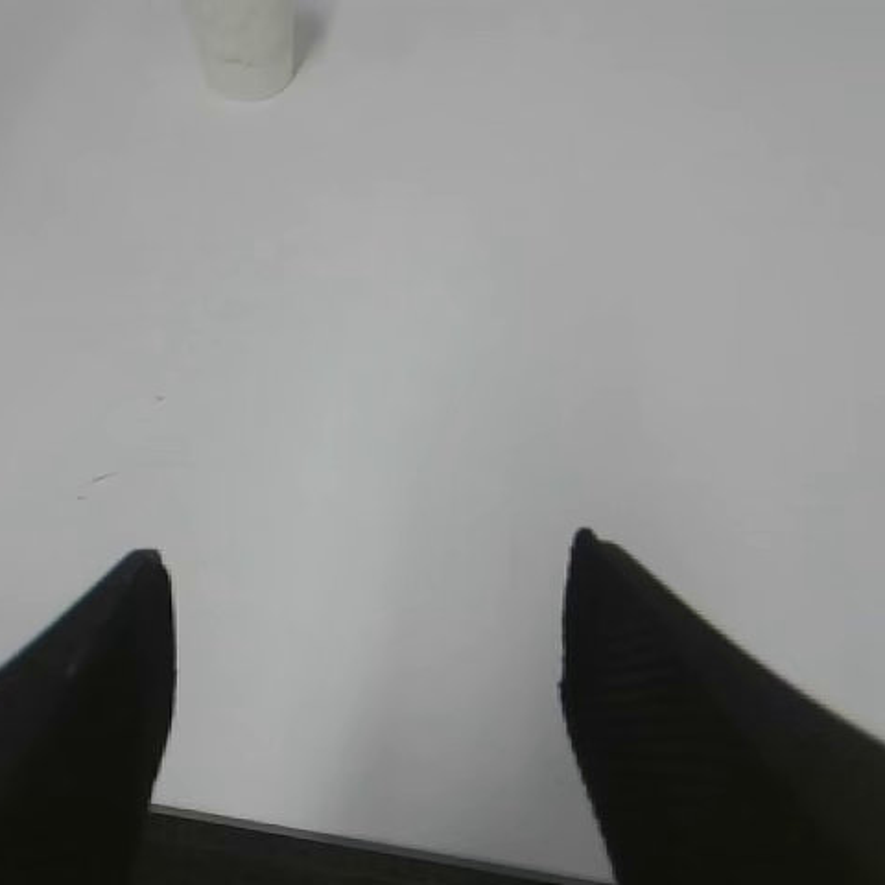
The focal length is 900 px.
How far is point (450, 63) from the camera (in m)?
0.555
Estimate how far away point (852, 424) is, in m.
0.400
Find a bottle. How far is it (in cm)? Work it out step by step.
Position in the image: (244, 35)
Edge pixels: (200, 50), (292, 50)
Size in pixels = 292 - 200 = 92 px
Physical size: about 5.3 cm
Depth = focal length * physical size / size in pixels = 900 * 5.3 / 92 = 51.8 cm
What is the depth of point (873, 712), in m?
0.329
